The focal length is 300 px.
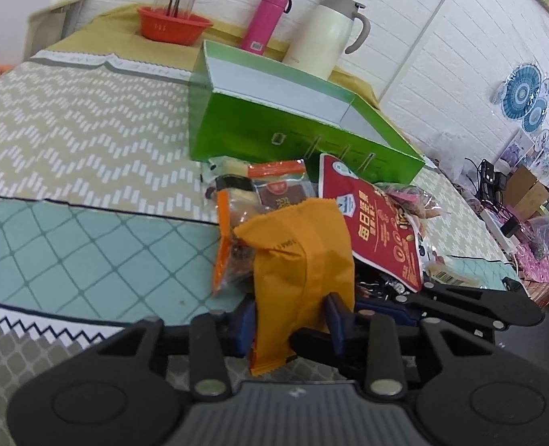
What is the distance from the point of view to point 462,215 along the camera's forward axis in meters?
0.481

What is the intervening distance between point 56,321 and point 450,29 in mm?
1147

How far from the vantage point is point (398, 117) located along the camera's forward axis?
0.956 meters

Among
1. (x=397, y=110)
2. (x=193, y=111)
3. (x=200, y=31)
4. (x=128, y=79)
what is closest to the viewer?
(x=193, y=111)

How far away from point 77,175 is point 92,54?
12.42 inches

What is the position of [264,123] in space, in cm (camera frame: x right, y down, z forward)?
(-1.0, -8.6, 25.0)

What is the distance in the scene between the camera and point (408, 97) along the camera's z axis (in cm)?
89.5

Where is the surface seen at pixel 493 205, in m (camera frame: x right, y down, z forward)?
(0.921, -0.078, 1.019)

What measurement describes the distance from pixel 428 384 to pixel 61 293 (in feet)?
0.555

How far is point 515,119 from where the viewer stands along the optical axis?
40.32 inches

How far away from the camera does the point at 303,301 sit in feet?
0.465

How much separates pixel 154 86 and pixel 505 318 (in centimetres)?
43.3

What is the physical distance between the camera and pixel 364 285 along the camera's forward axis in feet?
0.679

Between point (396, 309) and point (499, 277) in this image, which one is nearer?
point (396, 309)

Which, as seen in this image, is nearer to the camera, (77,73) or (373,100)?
(77,73)

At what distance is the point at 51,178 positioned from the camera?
176 millimetres

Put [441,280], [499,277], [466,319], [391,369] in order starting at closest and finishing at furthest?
[391,369] → [466,319] → [441,280] → [499,277]

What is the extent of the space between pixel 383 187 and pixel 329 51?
0.500 metres

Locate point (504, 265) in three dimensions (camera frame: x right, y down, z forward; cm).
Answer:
(40.7, 7.5, 41.4)

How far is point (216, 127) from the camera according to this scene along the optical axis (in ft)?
0.792

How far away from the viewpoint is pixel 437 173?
606 mm

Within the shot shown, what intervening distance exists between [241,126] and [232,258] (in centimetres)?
12.8

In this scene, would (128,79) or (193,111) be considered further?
(128,79)
